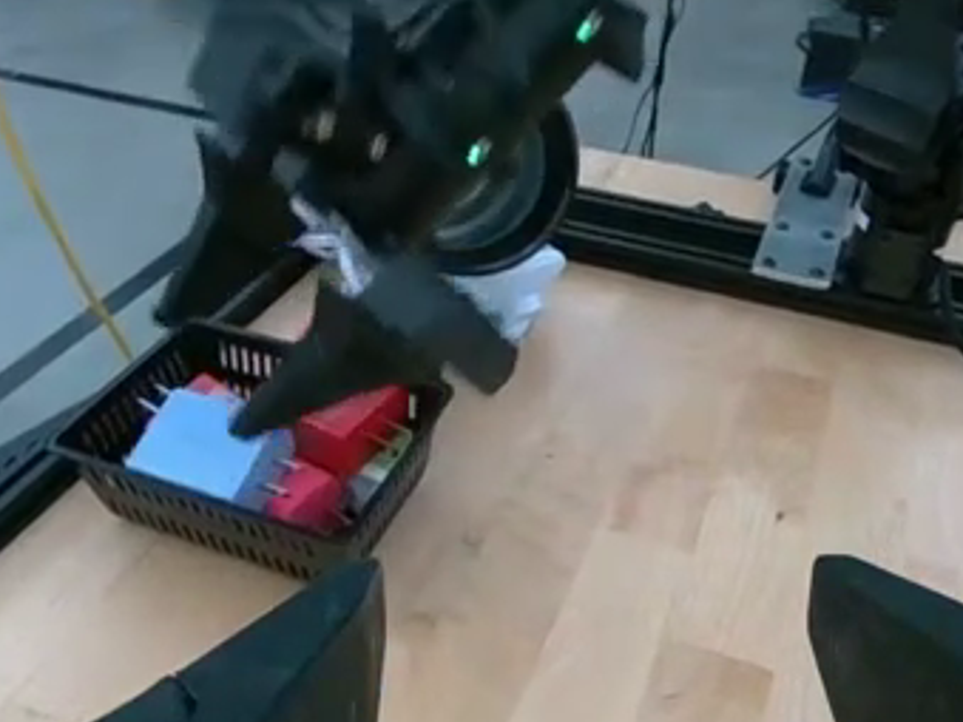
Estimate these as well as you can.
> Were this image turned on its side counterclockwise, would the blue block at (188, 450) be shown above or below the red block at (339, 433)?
below
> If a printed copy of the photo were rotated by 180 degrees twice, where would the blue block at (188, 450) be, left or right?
left
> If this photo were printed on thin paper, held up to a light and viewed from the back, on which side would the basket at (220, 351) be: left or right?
right
